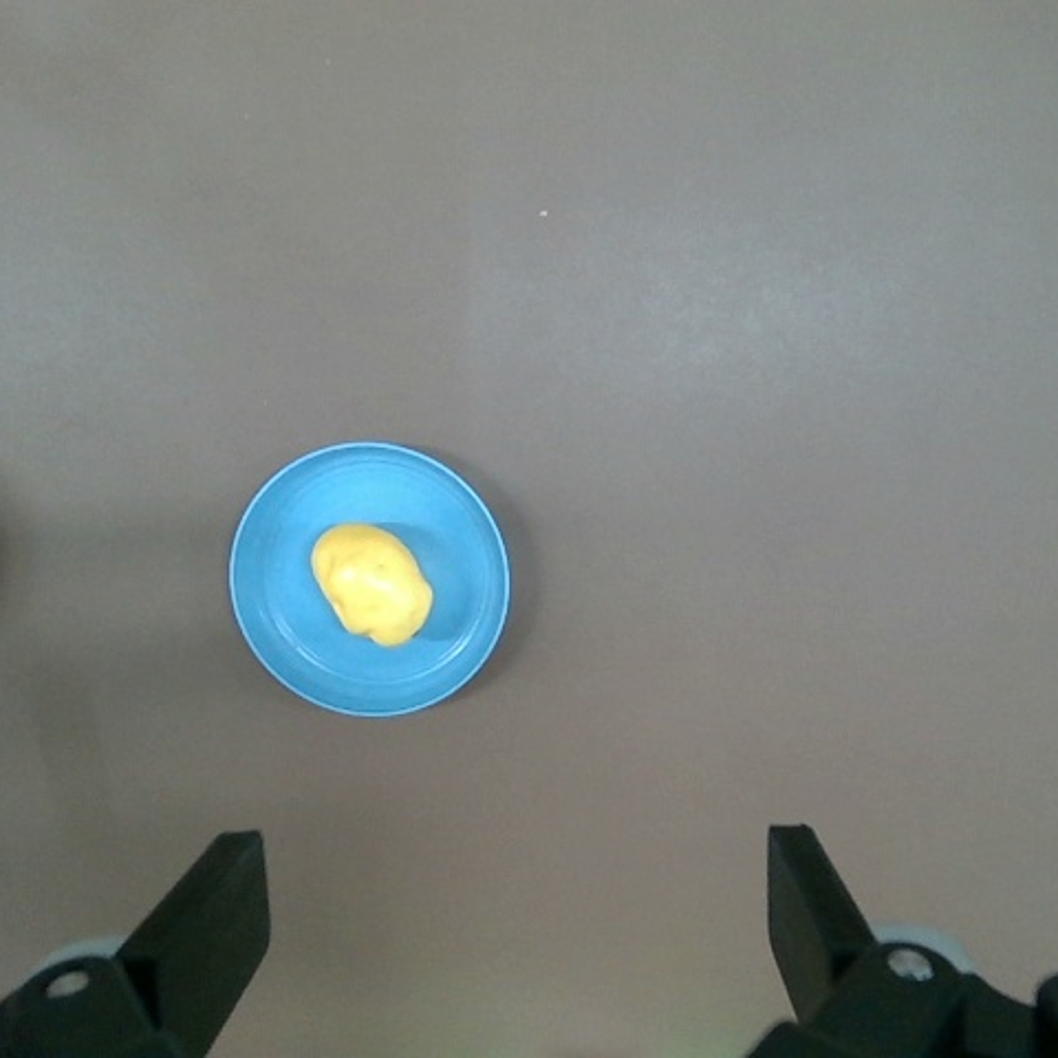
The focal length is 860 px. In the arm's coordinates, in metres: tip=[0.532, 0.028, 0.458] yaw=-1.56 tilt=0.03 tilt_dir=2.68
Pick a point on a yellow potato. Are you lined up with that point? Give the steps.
Yellow potato: pixel (371, 578)
Going straight down, the gripper lands at: (562, 523)
Gap right in the image: about -0.127 m
Gap up in the image: about -0.029 m
Image right, in the arm's axes = (cos(yaw), sin(yaw)) = (cos(-1.56), sin(-1.56)) = (0.011, -1.000)
Image up, in the arm's axes = (-sin(yaw), cos(yaw)) = (1.000, 0.011)
Move = gap right * image right + gap up * image up = -0.127 * (0.011, -1.000) + (-0.029) * (1.000, 0.011) = (-0.030, 0.127) m
Goal = tip + move = (0.532, 0.028) + (-0.030, 0.127) = (0.502, 0.155) m
Distance to move = sqrt((-0.030)^2 + 0.127^2) = 0.130 m
Lined up (within 0.02 m)? 0.130 >= 0.02, so no
